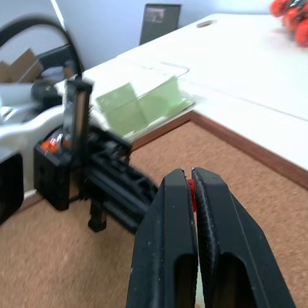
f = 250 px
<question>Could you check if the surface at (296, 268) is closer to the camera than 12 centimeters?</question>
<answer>No</answer>
